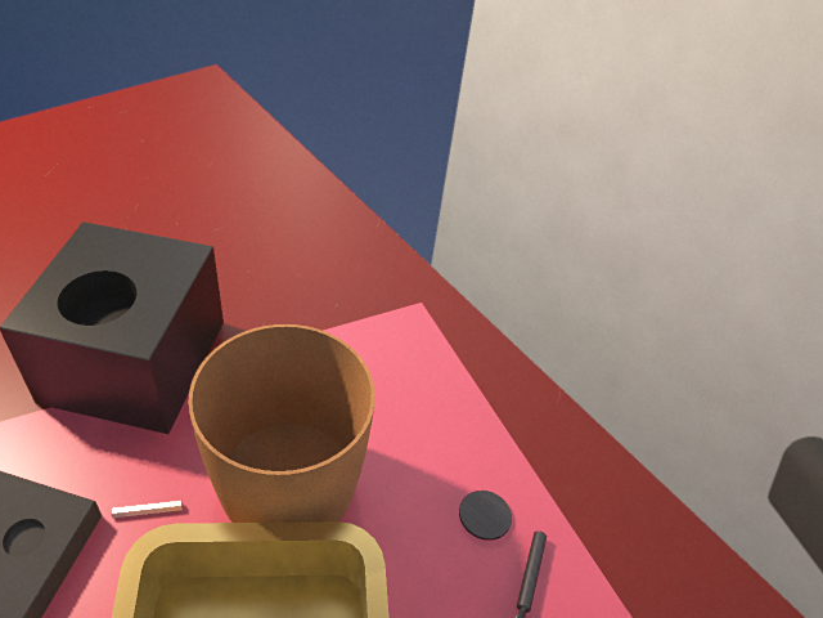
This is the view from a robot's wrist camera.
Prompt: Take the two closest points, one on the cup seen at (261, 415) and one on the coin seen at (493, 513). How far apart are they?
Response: approx. 2 inches

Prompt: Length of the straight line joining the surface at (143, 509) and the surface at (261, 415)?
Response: approx. 3 inches

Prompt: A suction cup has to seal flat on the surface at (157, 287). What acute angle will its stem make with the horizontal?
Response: approx. 90 deg

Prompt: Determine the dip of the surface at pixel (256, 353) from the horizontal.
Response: approx. 88 deg

